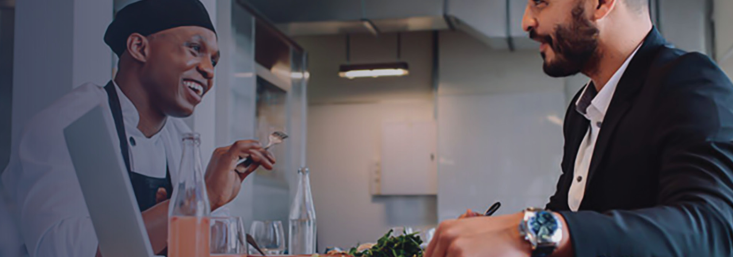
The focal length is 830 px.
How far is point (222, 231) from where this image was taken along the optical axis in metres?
1.45

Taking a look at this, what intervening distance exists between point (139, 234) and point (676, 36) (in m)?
5.83

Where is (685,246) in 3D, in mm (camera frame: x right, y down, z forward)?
(410, 152, 1078)

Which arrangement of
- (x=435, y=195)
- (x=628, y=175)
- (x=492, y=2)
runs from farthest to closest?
(x=435, y=195) → (x=492, y=2) → (x=628, y=175)

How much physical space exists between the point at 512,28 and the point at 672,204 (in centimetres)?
530

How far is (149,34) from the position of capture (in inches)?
81.6

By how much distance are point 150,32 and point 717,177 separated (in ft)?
4.71

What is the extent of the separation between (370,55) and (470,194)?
175 cm

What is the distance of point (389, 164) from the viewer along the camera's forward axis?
807cm

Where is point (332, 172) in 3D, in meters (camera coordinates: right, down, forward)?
(-0.34, 0.44, 8.28)

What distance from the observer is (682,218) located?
1074 millimetres

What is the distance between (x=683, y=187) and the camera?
1.12m

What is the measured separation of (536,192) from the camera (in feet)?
24.0

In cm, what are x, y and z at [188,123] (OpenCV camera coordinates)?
(-49, -1, 226)

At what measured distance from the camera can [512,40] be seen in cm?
650

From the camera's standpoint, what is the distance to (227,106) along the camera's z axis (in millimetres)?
4245

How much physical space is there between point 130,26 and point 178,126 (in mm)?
315

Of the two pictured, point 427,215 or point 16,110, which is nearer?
point 16,110

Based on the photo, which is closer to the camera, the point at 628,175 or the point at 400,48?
the point at 628,175

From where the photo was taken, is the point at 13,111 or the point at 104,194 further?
the point at 13,111

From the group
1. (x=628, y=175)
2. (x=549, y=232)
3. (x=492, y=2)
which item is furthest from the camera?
(x=492, y=2)

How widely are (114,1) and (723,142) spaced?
1398 mm

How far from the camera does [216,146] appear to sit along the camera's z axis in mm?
2960
